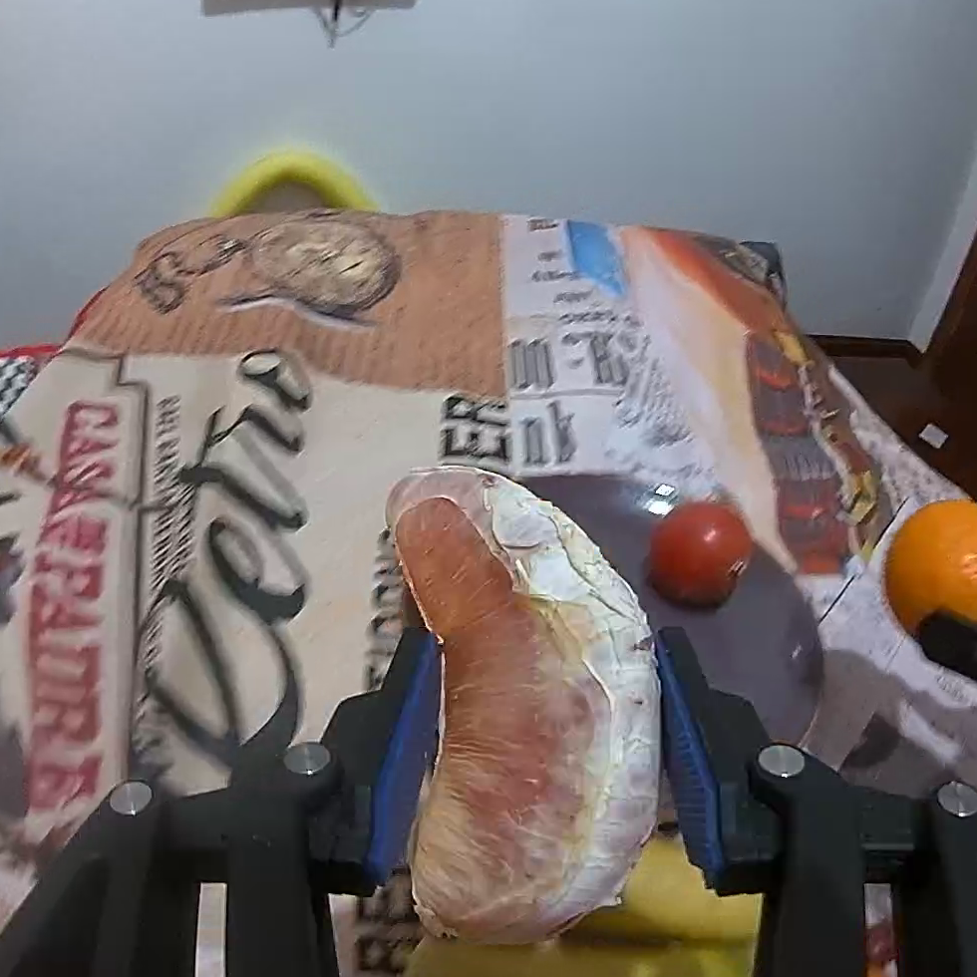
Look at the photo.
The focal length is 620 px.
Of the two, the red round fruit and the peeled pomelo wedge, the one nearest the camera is the peeled pomelo wedge.
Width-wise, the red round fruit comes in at 48 mm.
